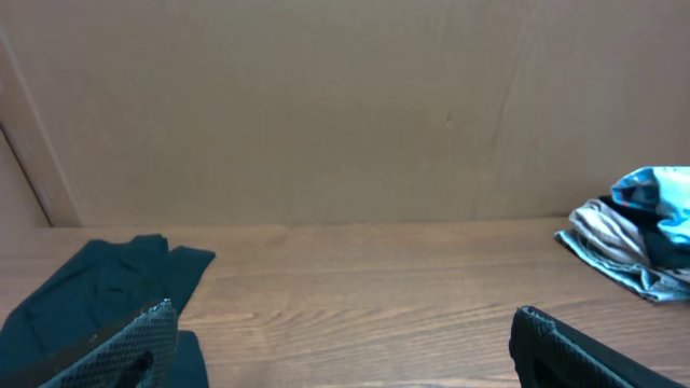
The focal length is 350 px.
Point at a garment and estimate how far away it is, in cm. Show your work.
Pixel: (609, 232)
Edge pixels: (600, 250), (625, 218)
Size in the image = √((625 − 600)² + (250 − 218)²) = 41 px
True size ≈ 6.7 cm
Distance = focal length × true size / size in the image = 350 × 6.7 / 41 = 57.2 cm
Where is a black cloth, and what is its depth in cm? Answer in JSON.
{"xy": [115, 276], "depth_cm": 54.4}
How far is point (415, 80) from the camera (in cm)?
60.4
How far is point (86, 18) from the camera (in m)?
0.522
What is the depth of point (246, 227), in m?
0.713
